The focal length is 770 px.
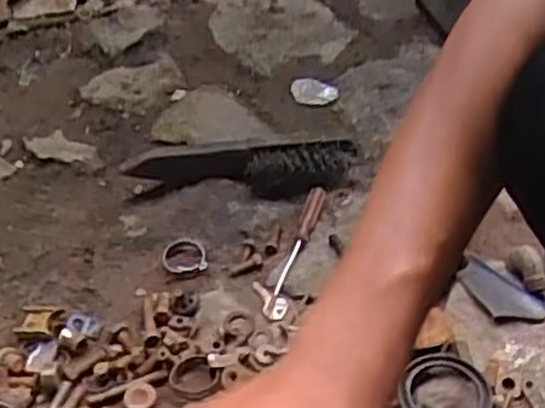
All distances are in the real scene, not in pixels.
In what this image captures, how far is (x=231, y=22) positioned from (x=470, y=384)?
0.519m

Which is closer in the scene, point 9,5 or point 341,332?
point 341,332

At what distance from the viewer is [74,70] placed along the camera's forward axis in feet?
2.915

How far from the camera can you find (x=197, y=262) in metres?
0.721

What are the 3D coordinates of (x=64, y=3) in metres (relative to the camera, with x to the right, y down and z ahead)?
(-0.257, -0.249, 0.957)

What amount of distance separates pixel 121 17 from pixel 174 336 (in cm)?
44.0

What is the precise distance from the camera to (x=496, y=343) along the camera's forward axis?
65.4cm

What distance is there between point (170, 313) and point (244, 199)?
14.1 centimetres

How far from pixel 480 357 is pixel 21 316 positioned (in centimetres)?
40.4

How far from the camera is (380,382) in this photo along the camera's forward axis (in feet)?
1.099

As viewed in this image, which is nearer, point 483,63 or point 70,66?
point 483,63

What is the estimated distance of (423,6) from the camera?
963 millimetres

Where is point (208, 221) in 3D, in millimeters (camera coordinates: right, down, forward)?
(-62, 17, 743)

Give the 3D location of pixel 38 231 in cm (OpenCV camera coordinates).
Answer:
(-22.6, 2.6, 74.7)

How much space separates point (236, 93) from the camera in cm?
87.1

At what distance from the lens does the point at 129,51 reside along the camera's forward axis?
2.917 feet

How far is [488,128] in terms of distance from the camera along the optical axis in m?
0.362

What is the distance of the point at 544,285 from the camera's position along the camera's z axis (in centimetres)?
67.8

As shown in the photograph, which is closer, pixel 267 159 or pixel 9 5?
pixel 267 159

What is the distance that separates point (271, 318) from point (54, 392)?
190mm

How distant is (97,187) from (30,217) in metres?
0.072

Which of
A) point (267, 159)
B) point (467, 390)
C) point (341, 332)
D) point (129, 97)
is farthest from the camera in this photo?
point (129, 97)

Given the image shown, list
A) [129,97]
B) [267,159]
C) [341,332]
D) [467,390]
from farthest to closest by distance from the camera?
[129,97]
[267,159]
[467,390]
[341,332]
